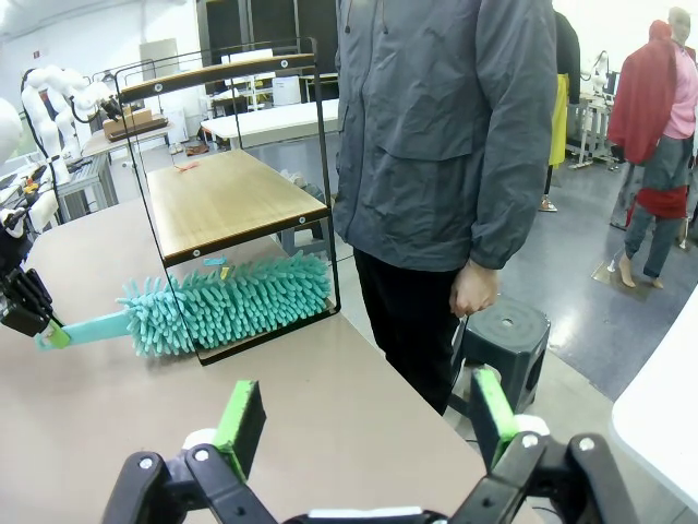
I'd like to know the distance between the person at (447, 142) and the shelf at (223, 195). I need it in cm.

Approx. 33.2 centimeters

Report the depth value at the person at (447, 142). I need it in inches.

Approx. 21.1 inches

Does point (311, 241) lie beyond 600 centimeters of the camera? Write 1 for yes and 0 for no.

0

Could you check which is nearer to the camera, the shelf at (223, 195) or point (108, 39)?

The shelf at (223, 195)

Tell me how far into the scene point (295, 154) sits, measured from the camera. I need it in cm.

Approx. 276.9 centimeters

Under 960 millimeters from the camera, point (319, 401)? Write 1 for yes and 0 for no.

1

